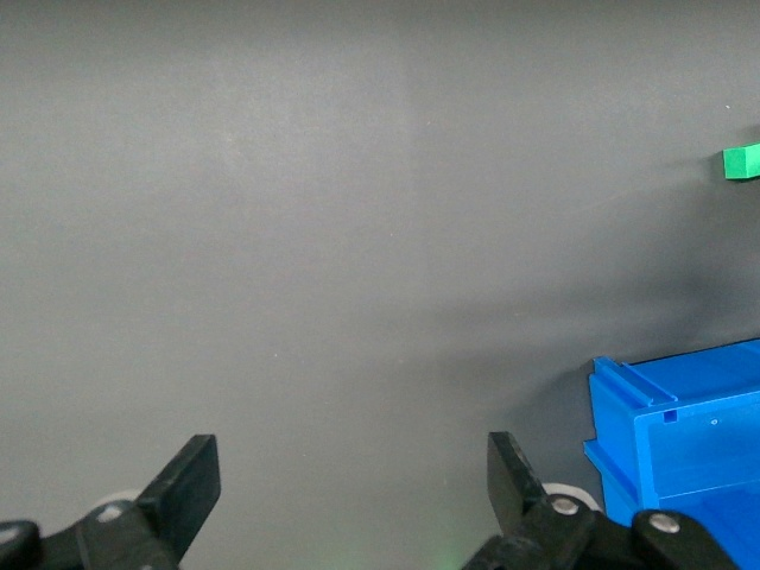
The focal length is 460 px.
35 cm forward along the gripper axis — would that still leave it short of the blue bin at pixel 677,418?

no

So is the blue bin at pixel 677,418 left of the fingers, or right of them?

right

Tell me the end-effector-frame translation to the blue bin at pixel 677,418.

30.0 cm right, 8.9 cm down and 28.0 cm forward

